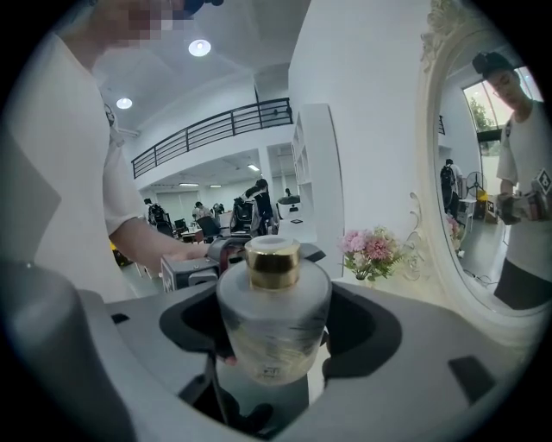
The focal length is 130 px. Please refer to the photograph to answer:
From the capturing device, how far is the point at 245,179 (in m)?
4.929

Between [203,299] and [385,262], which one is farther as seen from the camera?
[385,262]

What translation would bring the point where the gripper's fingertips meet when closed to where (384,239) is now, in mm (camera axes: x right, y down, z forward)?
(296, 3, 180)

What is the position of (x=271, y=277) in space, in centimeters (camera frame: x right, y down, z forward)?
(-0.3, 3.5, 7.3)

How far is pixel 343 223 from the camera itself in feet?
3.356

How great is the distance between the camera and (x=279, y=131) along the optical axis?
280.4 centimetres

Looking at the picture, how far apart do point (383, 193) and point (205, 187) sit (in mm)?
5948

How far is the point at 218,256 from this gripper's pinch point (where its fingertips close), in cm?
7.6

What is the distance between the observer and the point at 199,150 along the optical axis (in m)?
3.071

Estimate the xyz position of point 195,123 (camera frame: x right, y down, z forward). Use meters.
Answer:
(-2.370, -2.813, 2.944)

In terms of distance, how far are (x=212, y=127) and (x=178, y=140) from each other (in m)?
1.219

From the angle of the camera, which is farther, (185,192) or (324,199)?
(185,192)

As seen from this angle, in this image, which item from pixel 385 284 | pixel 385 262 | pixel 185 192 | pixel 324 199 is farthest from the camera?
pixel 185 192

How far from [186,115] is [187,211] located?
373.2 centimetres

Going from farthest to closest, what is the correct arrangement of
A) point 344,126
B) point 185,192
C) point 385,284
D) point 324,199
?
point 185,192, point 324,199, point 344,126, point 385,284

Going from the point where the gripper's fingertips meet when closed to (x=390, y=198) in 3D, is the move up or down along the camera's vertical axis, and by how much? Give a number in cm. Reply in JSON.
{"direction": "up", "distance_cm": 13.1}

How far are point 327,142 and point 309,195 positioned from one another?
2.477 ft

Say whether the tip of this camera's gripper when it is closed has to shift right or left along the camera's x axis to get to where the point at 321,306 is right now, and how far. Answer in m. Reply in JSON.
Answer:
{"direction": "right", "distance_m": 0.036}

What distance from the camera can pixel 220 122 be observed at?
292.1 centimetres

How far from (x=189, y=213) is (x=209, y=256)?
6.161 metres

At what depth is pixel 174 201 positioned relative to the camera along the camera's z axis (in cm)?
467.8

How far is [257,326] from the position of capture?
6.2 centimetres

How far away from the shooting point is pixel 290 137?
2.805 metres

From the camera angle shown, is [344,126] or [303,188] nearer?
[344,126]

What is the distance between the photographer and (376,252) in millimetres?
284

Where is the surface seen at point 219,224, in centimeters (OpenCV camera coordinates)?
(-138.8, 13.2, 304.2)

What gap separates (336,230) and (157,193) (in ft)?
21.257
